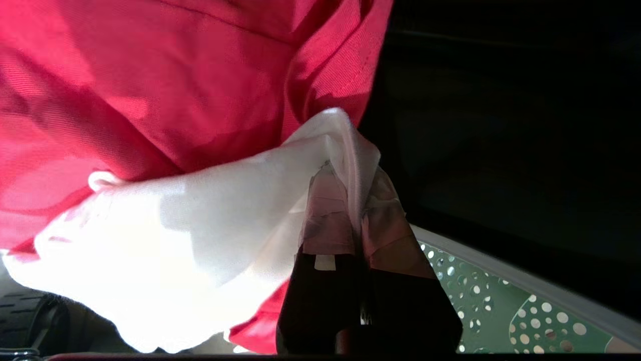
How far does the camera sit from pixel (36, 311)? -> It's about 17.8 inches away.
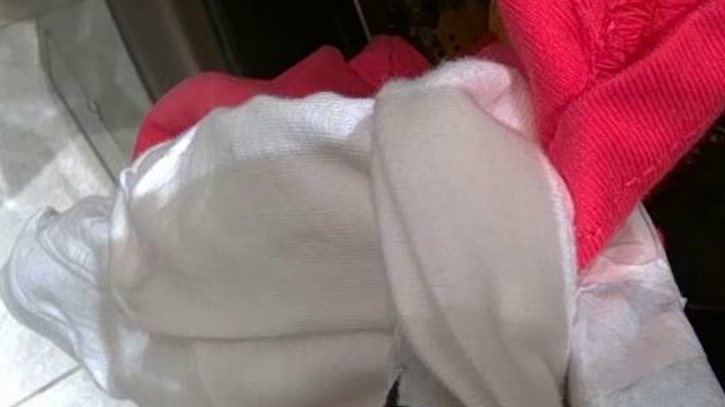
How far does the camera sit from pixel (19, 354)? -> It's about 33.3 inches away.
